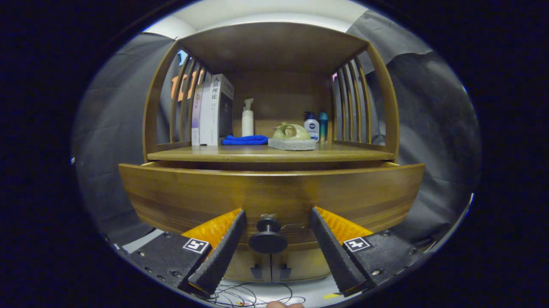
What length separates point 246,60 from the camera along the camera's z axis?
16.05 inches

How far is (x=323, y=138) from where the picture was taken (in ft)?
1.80

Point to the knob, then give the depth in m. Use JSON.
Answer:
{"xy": [268, 236], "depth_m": 0.099}

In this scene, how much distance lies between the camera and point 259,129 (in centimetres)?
55.0

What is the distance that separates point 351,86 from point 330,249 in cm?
53.0

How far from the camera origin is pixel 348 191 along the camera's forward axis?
5.49 inches

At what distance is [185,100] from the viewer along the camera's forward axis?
335 mm

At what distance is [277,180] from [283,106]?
0.48m

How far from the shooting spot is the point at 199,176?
5.25 inches

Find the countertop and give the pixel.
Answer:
[274, 152]

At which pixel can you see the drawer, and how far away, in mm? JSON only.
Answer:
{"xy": [271, 197], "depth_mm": 138}

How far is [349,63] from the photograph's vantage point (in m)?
0.33

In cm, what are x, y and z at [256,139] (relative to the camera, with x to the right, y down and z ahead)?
(-5.6, -5.0, 41.9)

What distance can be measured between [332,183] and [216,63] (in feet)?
1.99

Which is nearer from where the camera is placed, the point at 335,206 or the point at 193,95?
the point at 335,206

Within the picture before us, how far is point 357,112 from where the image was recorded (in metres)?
0.36

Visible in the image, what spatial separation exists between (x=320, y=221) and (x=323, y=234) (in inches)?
0.69

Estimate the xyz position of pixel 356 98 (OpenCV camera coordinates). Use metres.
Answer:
(0.260, -0.207, 0.349)

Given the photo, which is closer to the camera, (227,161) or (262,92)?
(227,161)

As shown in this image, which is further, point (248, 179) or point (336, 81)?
point (336, 81)
